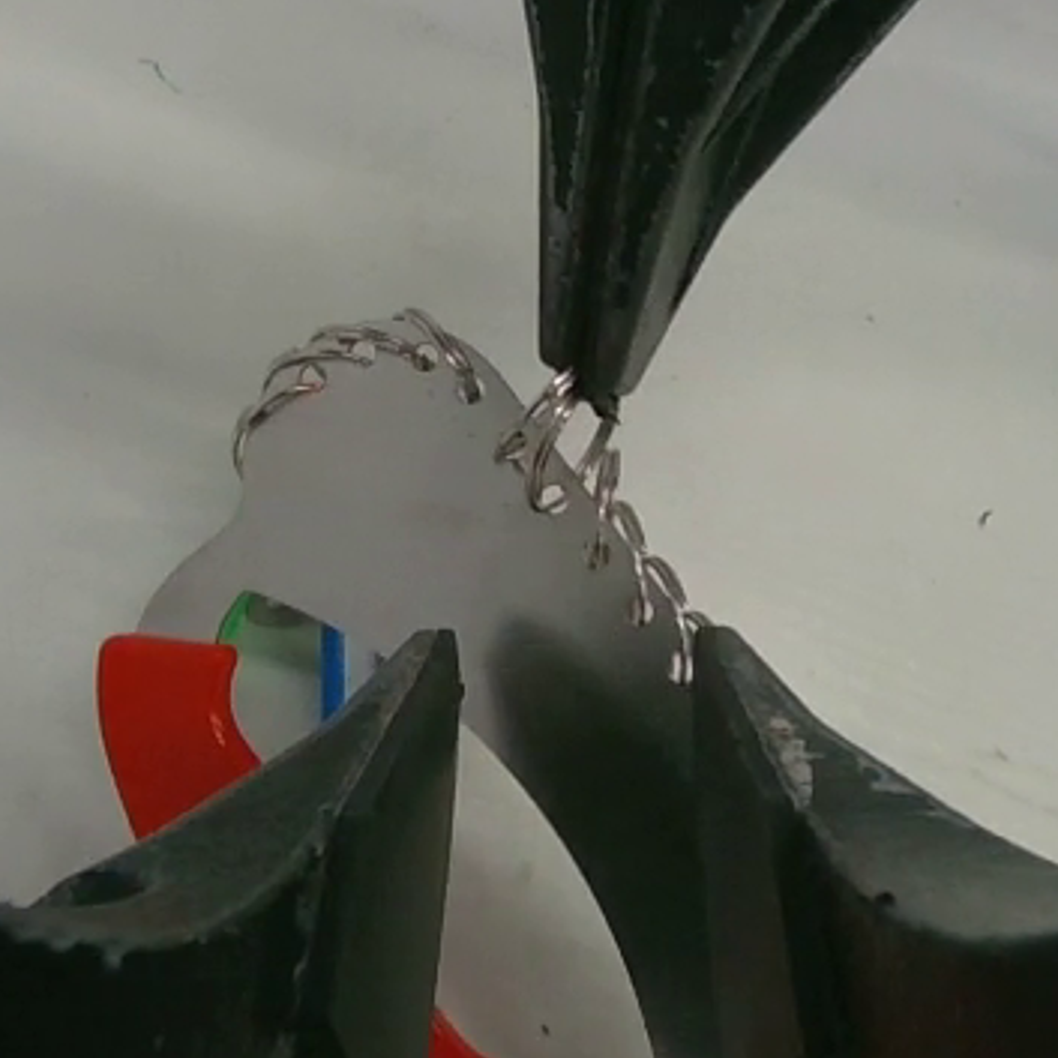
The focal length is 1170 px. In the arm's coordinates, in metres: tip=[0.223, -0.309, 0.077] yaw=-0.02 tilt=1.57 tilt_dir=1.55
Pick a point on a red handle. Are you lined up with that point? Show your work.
Red handle: at (175, 747)
Spot straight below the gripper: (553, 708)
Error right in the picture ≈ -0.052 m
Error up in the picture ≈ 0.001 m
Picture right, in the arm's axes = (cos(yaw), sin(yaw)) = (cos(-0.02), sin(-0.02)) = (1.000, -0.020)
Picture up, in the arm's axes = (-sin(yaw), cos(yaw)) = (0.020, 1.000)
Move = error right × picture right + error up × picture up = -0.052 × (1.000, -0.020) + 0.001 × (0.020, 1.000) = (-0.052, 0.002) m
Target = tip + move = (0.223, -0.309) + (-0.052, 0.002) = (0.171, -0.307) m
Length of the move = √((-0.052)² + 0.002²) = 0.052 m
Lined up (within 0.02 m)? 0.052 ≥ 0.02, so no
